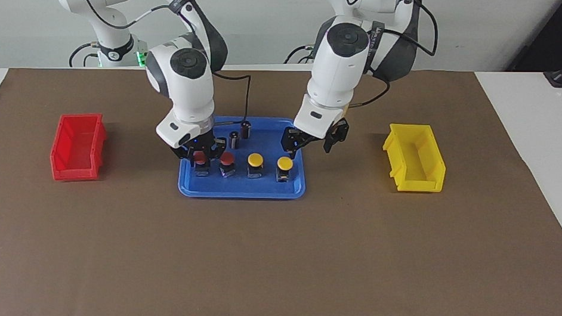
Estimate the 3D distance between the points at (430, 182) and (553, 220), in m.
0.332
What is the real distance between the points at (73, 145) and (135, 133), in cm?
17.3
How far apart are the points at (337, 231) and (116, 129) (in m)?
0.683
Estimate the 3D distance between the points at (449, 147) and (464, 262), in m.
0.344
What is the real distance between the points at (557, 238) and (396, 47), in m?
0.726
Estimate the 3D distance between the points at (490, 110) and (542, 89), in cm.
24.3
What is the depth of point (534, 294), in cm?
84.4
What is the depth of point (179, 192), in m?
0.968
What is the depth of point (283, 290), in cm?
83.8
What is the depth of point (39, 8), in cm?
172.5
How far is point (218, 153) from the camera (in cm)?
90.5
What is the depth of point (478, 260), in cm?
88.4
